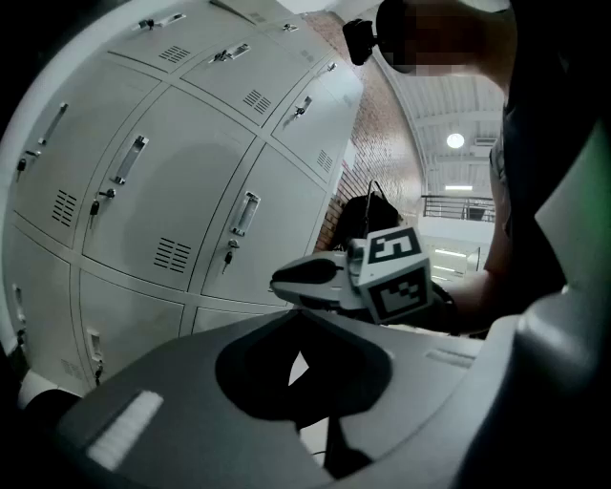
Prompt: Which would the camera see as farther away: the spot at x=230, y=147 or the brick wall at pixel x=373, y=133?
Response: the brick wall at pixel x=373, y=133

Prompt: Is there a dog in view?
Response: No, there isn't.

Prompt: Is the spot at x=240, y=302 less than 20 centimeters out from the lens?
Response: no

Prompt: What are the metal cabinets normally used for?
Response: Storing personal belongings securely

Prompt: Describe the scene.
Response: A wide-angle view shows a bank of light grey metal lockers with handles and keys in their locks, next to a brick wall. On the right, a person in dark clothing is beside a gripper-like device carrying black-and-white square markers. Ceiling lights and a railing are visible in the background.

Prompt: How far away does the spot at x=277, y=163 sit from the point where this was shot? Roughly is fine.
Response: ~36 centimeters

